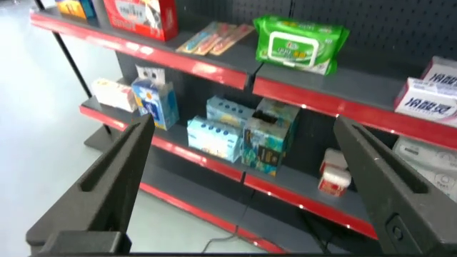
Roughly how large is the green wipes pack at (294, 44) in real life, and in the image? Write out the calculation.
Real size: about 18.8 cm
Edges: (259, 39), (338, 51)
Size in pixels = sqrt((338 - 259)^2 + (51 - 39)^2) = 80 px
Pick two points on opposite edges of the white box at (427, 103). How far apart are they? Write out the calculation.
Real size: about 6.9 cm
Edges: (424, 118), (433, 83)
Size in pixels = sqrt((433 - 424)^2 + (118 - 83)^2) = 36 px
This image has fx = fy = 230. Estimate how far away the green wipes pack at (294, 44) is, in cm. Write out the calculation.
Depth = focal length * real size / size in pixels = 230 * 18.8 / 80 = 54.0 cm
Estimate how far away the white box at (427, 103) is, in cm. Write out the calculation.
Depth = focal length * real size / size in pixels = 230 * 6.9 / 36 = 44.1 cm
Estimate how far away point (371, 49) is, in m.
0.68
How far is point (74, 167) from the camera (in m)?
1.40
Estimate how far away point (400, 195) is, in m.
0.08
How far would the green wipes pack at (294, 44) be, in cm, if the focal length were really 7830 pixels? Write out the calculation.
Depth = focal length * real size / size in pixels = 7830 * 18.8 / 80 = 1840.0 cm
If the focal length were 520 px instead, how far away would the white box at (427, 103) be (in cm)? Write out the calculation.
Depth = focal length * real size / size in pixels = 520 * 6.9 / 36 = 99.7 cm
